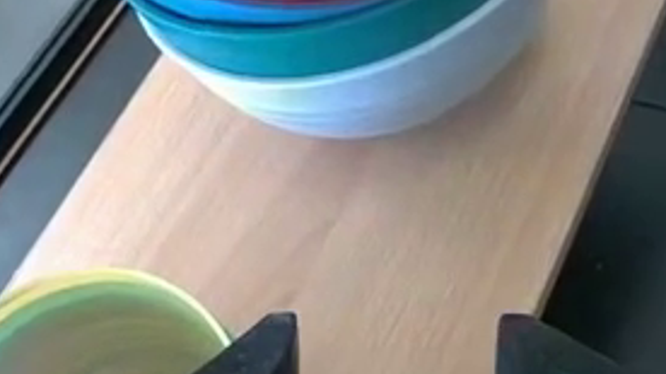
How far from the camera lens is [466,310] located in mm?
253

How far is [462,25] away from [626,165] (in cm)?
24.1

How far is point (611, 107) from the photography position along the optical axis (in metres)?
0.275

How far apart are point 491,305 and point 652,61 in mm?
254

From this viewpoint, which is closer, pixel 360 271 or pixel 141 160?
pixel 360 271

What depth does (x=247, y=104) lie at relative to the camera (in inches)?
9.57

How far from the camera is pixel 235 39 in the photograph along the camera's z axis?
0.683ft

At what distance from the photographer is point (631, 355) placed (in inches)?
14.44

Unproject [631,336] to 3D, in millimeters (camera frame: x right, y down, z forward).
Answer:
(142, 72, 371)

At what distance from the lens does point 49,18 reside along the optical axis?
214.7cm

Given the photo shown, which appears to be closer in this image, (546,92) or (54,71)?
(546,92)

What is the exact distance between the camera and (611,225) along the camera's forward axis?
40.2 centimetres

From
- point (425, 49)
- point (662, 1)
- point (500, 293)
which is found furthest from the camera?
point (662, 1)

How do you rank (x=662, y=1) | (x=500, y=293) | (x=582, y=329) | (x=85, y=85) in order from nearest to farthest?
1. (x=500, y=293)
2. (x=662, y=1)
3. (x=582, y=329)
4. (x=85, y=85)

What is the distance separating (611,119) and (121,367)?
0.609 feet

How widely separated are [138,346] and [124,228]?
0.075 meters

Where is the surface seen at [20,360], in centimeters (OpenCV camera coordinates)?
(-9.6, 5.4, 23.8)

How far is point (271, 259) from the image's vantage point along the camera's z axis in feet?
0.929

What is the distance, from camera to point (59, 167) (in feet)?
1.811

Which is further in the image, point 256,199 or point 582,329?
point 582,329

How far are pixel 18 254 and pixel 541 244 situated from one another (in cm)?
38.6

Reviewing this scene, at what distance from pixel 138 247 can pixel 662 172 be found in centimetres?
27.1

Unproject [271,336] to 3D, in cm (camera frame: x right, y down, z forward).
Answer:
(-0.8, 1.9, 9.7)
